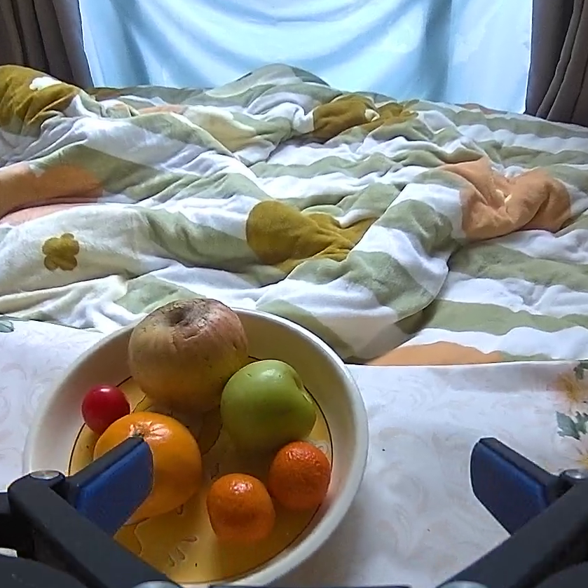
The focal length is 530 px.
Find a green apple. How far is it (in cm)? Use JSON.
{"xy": [267, 409], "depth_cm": 26.4}
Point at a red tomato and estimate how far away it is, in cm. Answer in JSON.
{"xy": [104, 403], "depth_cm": 28.9}
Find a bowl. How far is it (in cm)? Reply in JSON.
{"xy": [178, 542], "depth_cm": 25.2}
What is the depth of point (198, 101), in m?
1.110
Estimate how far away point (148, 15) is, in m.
1.296
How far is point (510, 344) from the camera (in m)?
0.546
